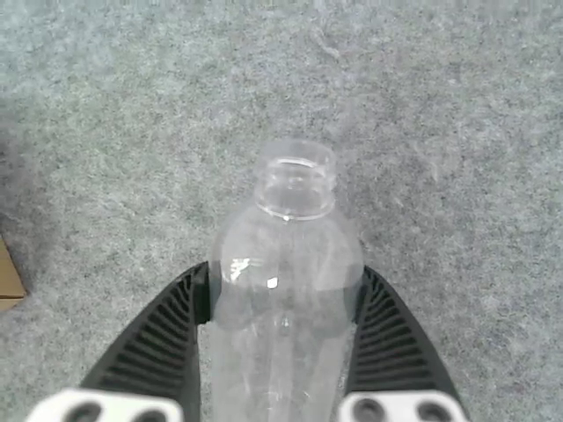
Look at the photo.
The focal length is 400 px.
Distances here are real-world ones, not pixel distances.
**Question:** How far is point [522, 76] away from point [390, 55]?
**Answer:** Around 81 mm

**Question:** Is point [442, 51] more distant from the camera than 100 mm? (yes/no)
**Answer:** Yes

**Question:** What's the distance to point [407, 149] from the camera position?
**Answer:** Around 234 mm

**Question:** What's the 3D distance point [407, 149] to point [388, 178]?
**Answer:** Around 21 mm

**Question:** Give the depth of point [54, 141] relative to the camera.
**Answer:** Around 242 mm

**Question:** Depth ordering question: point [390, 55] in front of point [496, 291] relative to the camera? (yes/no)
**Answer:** No

